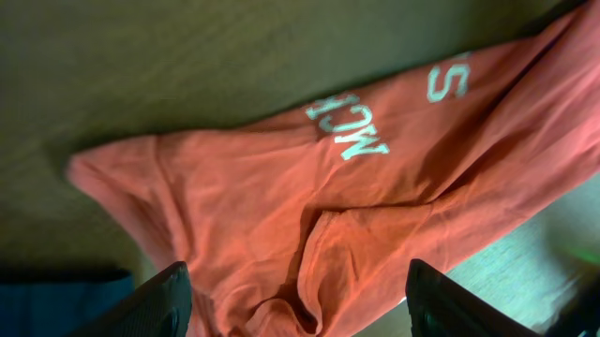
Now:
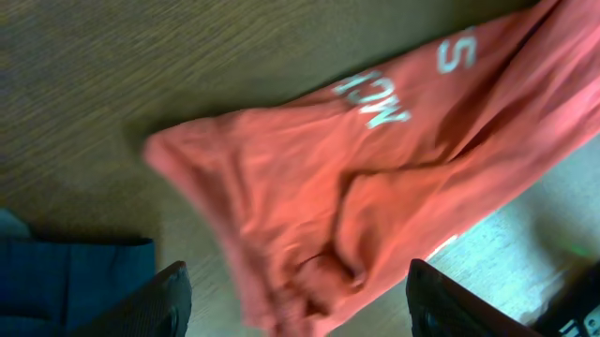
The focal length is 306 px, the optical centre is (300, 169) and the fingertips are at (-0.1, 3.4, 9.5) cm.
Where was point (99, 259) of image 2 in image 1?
[65, 298]
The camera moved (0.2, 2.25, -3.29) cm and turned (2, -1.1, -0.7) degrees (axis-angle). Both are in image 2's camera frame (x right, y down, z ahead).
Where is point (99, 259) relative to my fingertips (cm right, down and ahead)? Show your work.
Same point in image 1: (65, 298)
Lens distortion: small
With the camera's turn undone = (65, 298) rotated by (-2, 1.1, 0.7) degrees = (69, 306)
Parallax in y = 306 − 259 = 47 px
Pixels from centre = 306 − 169 = 137 px
Depth = (focal length × move down − pixels from centre × move ahead) / parallax = (306 × 2.25 − 137 × (-3.29)) / 47 = (688.5 − (-450.73)) / 47 = 1139.23 / 47 = 24.2 cm
Right of the camera ≈ -16.1 cm
Down from the camera ≈ 7.3 cm
From the fingertips = (right, down, depth) − fingertips = (-16.1, 7.3, 24.2) − (-0.1, 3.4, 9.5) = (-16.0, 3.9, 14.7) cm
Between the fingers? no
